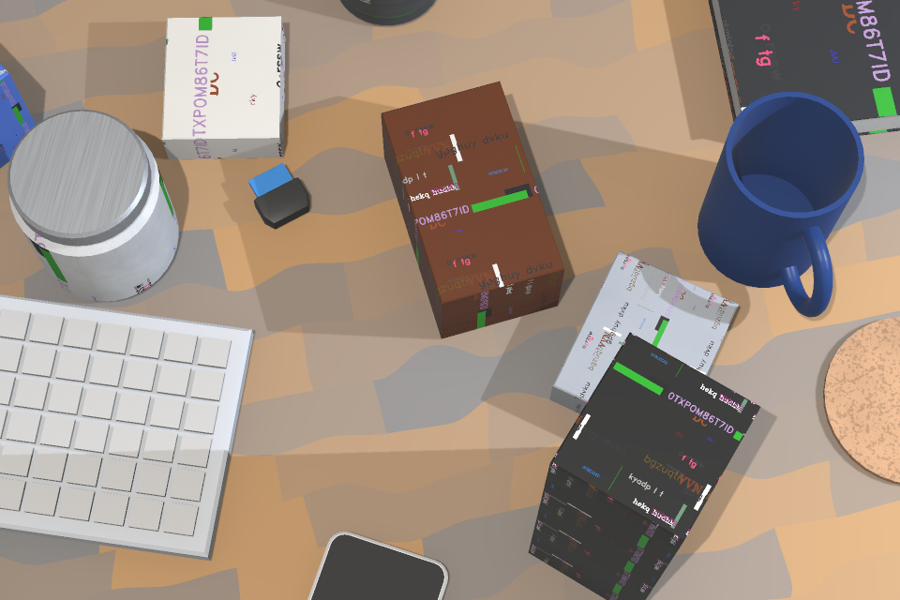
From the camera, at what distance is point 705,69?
1.033 meters

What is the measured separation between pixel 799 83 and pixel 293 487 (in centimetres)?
37.4

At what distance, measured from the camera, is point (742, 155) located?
973 mm

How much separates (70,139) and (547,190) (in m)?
0.276

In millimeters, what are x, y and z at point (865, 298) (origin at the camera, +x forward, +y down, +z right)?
(985, -1, 238)

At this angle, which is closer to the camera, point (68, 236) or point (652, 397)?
point (652, 397)

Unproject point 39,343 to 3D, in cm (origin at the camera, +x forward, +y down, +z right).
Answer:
(95.9, 2.4, -22.9)

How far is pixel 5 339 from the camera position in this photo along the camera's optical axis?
959 millimetres

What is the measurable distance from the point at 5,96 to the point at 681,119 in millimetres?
390

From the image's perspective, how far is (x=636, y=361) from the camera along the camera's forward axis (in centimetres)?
76.2

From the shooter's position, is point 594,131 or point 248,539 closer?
point 248,539

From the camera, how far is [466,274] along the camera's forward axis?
92.3 cm

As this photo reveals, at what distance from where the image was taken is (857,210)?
3.291 ft

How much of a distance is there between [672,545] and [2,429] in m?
0.392

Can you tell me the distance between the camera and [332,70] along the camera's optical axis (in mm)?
1032

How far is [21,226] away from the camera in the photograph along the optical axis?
0.914 m
